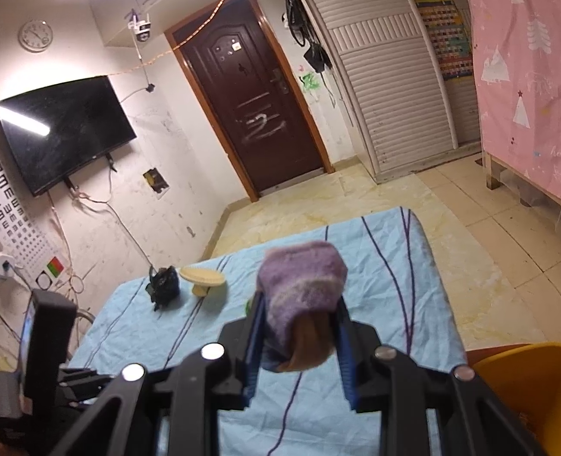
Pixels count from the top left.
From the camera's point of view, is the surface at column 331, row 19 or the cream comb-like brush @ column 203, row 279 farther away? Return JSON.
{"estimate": "surface at column 331, row 19"}
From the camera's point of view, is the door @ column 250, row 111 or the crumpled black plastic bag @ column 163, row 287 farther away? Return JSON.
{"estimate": "door"}
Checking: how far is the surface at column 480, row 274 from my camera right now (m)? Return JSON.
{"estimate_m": 0.917}
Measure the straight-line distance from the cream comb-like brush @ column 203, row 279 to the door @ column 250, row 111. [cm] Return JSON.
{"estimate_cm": 238.2}
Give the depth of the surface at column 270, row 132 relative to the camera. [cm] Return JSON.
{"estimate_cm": 246.5}
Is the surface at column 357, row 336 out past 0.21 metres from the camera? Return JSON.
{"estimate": false}
